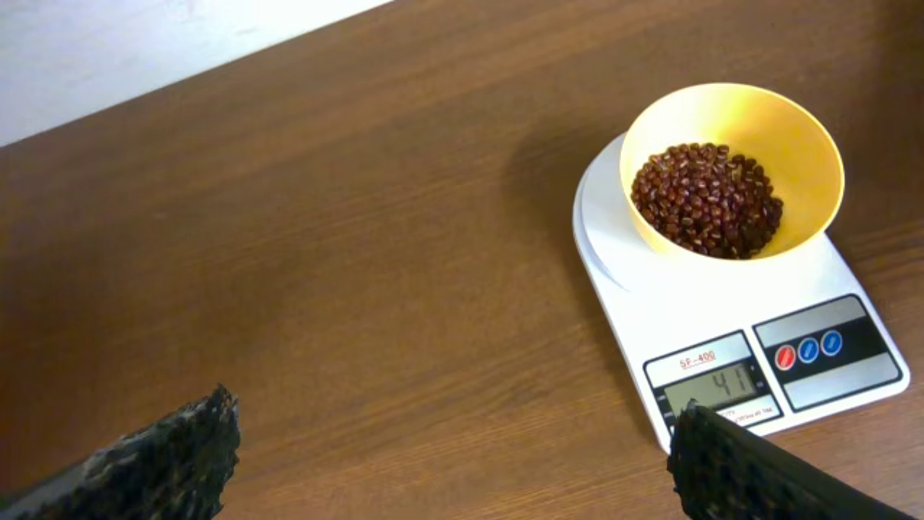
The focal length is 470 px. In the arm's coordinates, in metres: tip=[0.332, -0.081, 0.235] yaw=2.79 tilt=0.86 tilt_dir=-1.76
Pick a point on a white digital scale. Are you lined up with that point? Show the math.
White digital scale: pixel (771, 345)
Going straight down, the gripper lands at: (528, 444)
Offset right in the image ≈ 0.156 m
Offset up in the image ≈ 0.057 m
Image right, in the arm's axes = (cos(yaw), sin(yaw)) = (cos(2.79), sin(2.79)) = (-0.939, 0.344)
Image up, in the arm's axes = (-sin(yaw), cos(yaw)) = (-0.344, -0.939)
Move = offset right * image right + offset up * image up = 0.156 * (-0.939, 0.344) + 0.057 * (-0.344, -0.939) = (-0.166, 0.000) m
Target = tip + move = (0.332, -0.081) + (-0.166, 0.000) = (0.166, -0.081) m
Distance to move = sqrt((-0.166)^2 + 0.000^2) = 0.166 m
Lined up (within 0.02 m)? 0.166 >= 0.02, so no
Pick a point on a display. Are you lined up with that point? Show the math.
Display: pixel (719, 387)
Going straight down, the gripper lands at: (528, 444)
Offset right in the image ≈ 0.121 m
Offset up in the image ≈ 0.033 m
Image right, in the arm's axes = (cos(yaw), sin(yaw)) = (cos(2.79), sin(2.79)) = (-0.939, 0.344)
Image up, in the arm's axes = (-sin(yaw), cos(yaw)) = (-0.344, -0.939)
Move = offset right * image right + offset up * image up = 0.121 * (-0.939, 0.344) + 0.033 * (-0.344, -0.939) = (-0.125, 0.011) m
Target = tip + move = (0.332, -0.081) + (-0.125, 0.011) = (0.207, -0.070) m
Distance to move = sqrt((-0.125)^2 + 0.011^2) = 0.125 m
Lined up (within 0.02 m)? 0.125 >= 0.02, so no
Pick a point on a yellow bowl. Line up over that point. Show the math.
Yellow bowl: pixel (739, 116)
Going straight down, the gripper lands at: (528, 444)
Offset right in the image ≈ 0.149 m
Offset up in the image ≈ 0.196 m
Image right, in the arm's axes = (cos(yaw), sin(yaw)) = (cos(2.79), sin(2.79)) = (-0.939, 0.344)
Image up, in the arm's axes = (-sin(yaw), cos(yaw)) = (-0.344, -0.939)
Move = offset right * image right + offset up * image up = 0.149 * (-0.939, 0.344) + 0.196 * (-0.344, -0.939) = (-0.207, -0.133) m
Target = tip + move = (0.332, -0.081) + (-0.207, -0.133) = (0.125, -0.214) m
Distance to move = sqrt((-0.207)^2 + (-0.133)^2) = 0.246 m
Lined up before the move (within 0.02 m)? 0.246 >= 0.02, so no
